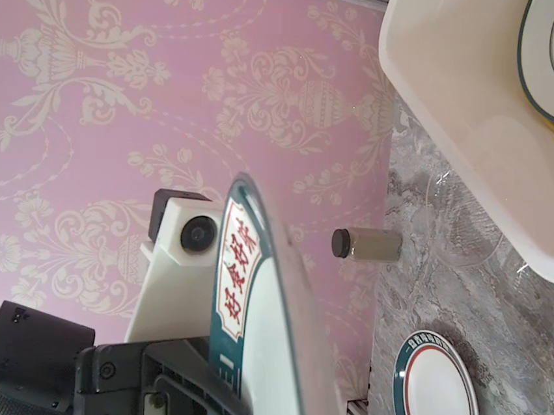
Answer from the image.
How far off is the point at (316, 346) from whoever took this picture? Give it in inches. 3.5 inches.
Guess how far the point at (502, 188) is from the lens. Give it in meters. 0.289 meters.
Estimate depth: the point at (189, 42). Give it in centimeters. 72.6 centimeters.
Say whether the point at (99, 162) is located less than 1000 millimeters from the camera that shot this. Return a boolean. True
